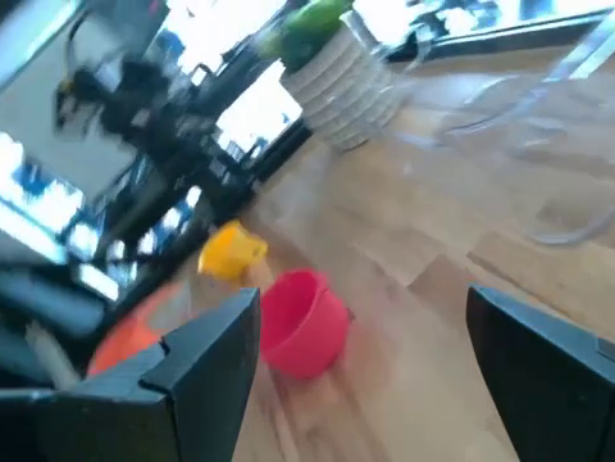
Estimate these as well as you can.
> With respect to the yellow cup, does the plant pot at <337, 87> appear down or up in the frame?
up
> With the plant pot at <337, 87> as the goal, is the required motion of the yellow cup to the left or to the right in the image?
right
